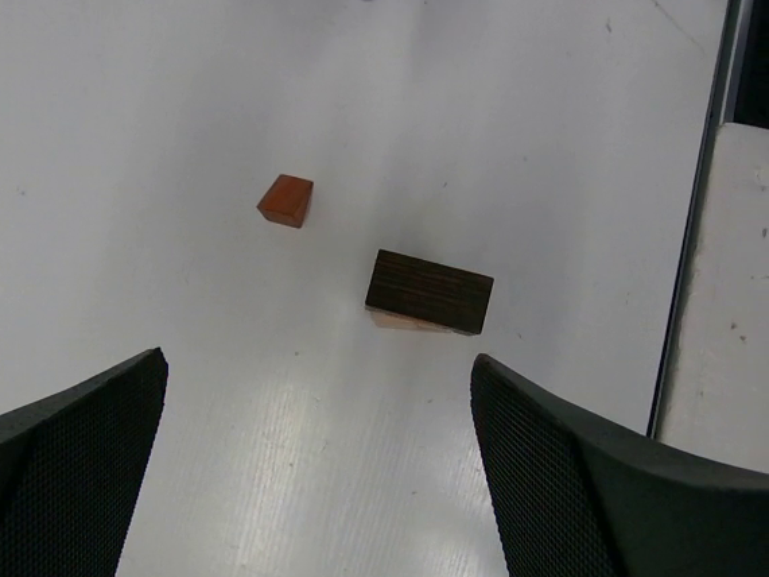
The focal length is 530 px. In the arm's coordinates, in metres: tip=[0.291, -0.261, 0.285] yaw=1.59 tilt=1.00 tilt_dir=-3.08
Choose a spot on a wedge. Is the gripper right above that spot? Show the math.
Wedge: pixel (286, 201)
Where the gripper would land: (358, 362)
Offset right in the image ≈ -0.056 m
Offset up in the image ≈ 0.124 m
Image right, in the arm's axes = (cos(yaw), sin(yaw)) = (cos(1.59), sin(1.59)) = (-0.019, 1.000)
Image up, in the arm's axes = (-sin(yaw), cos(yaw)) = (-1.000, -0.019)
Move = offset right × image right + offset up × image up = -0.056 × (-0.019, 1.000) + 0.124 × (-1.000, -0.019) = (-0.123, -0.058) m
Target = tip + move = (0.291, -0.261) + (-0.123, -0.058) = (0.168, -0.319) m
Length of the move = √((-0.123)² + (-0.058)²) = 0.136 m
Lined up (within 0.02 m)? 0.136 ≥ 0.02, so no
